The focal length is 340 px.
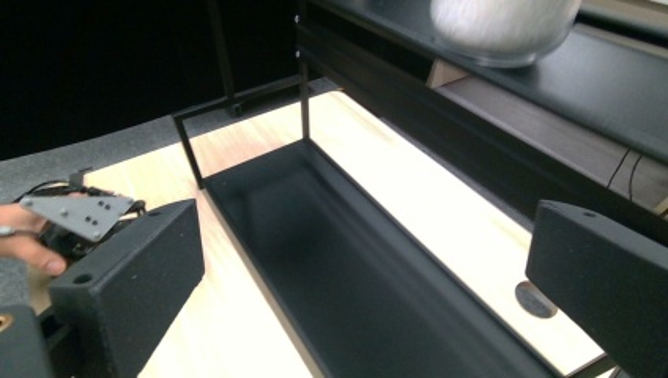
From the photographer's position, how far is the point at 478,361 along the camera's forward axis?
1.144 ft

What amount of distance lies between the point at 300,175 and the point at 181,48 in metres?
1.210

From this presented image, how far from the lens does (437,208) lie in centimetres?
51.7

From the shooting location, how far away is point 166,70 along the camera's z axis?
144.1 centimetres

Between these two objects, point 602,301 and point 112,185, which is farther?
point 112,185

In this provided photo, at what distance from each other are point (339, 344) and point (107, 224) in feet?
0.860

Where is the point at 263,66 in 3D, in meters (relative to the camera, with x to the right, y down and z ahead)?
(-0.349, -0.612, 1.718)

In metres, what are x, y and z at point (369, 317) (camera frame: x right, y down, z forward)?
(0.039, 0.141, 0.375)

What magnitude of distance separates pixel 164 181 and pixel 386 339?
0.392m

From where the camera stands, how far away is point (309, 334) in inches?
14.00

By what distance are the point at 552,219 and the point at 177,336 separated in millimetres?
384

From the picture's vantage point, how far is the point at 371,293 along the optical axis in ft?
1.298

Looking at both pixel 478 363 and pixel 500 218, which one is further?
pixel 500 218

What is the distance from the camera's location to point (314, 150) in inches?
22.69

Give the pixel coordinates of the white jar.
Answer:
[504, 24]

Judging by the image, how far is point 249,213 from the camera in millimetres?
468

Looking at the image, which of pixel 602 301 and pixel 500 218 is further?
pixel 500 218

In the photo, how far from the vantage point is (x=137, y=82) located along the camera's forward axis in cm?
140.4
